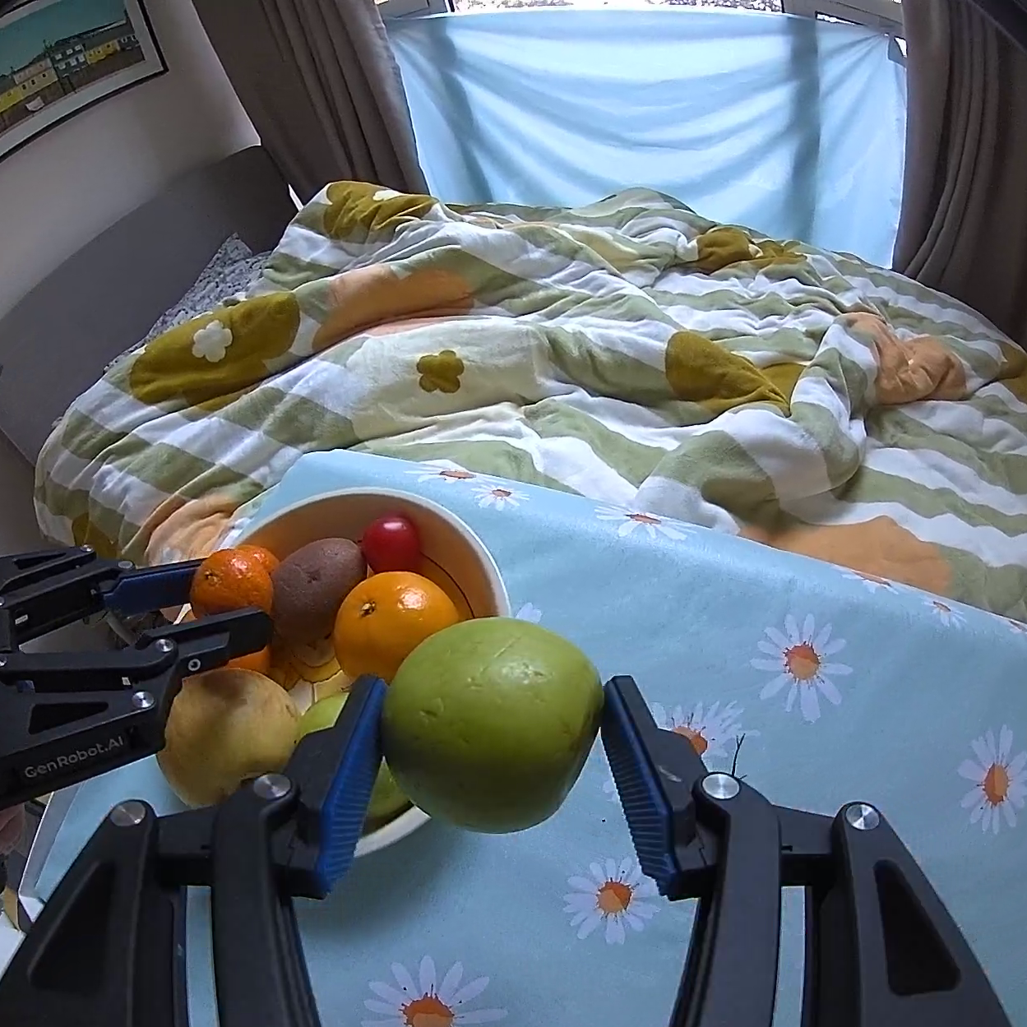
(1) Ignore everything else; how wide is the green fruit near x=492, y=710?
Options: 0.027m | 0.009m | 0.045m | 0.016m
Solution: 0.045m
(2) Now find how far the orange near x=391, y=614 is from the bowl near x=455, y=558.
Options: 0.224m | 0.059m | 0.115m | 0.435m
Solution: 0.059m
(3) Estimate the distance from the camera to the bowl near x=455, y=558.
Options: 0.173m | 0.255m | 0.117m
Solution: 0.255m
